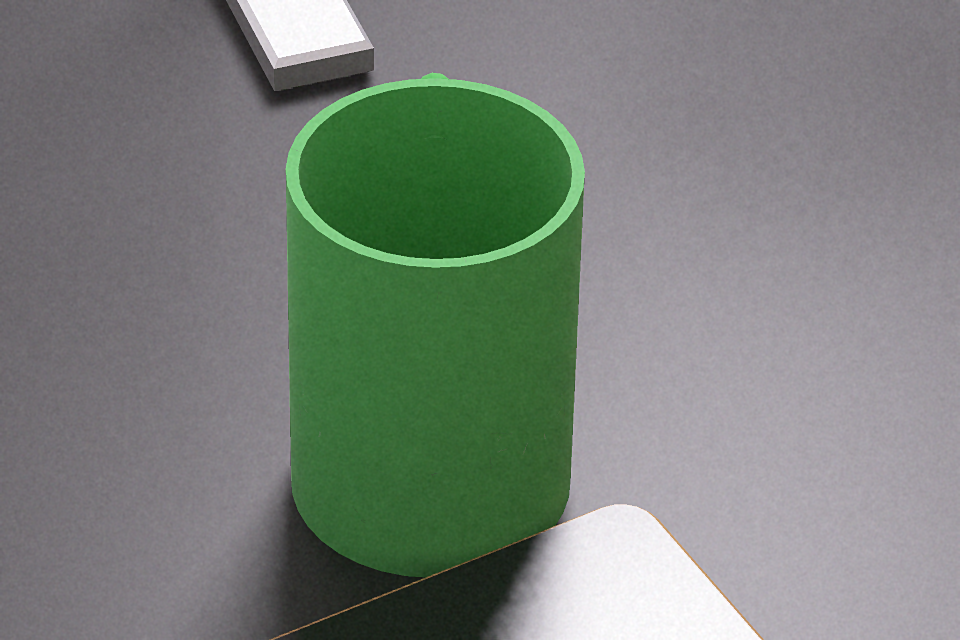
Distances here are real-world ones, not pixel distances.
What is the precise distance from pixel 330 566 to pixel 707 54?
236mm

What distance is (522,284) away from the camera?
37.44 inches

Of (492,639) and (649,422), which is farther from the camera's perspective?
(649,422)

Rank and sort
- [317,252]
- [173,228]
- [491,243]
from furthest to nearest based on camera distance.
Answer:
[173,228] > [491,243] > [317,252]

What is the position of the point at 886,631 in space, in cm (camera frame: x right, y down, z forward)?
(10.0, 7.7, 99.4)

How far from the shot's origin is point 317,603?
998 mm

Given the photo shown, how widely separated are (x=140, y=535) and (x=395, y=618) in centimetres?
7.5

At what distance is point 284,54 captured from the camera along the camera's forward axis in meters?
1.145

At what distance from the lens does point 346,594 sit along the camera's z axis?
1.001m

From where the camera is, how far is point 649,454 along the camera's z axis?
104.1 centimetres

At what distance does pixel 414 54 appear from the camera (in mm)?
1166

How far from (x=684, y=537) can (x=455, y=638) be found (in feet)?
0.241

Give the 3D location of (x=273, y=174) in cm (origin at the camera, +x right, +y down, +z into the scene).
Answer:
(-5.8, -4.1, 112.4)

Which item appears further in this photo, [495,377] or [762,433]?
[762,433]

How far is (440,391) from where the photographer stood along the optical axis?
3.164 ft

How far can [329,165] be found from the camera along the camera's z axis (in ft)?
3.248

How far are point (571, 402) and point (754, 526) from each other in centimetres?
5.9

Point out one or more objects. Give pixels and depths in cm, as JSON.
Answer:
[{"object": "mug", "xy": [432, 345], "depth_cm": 95.4}]
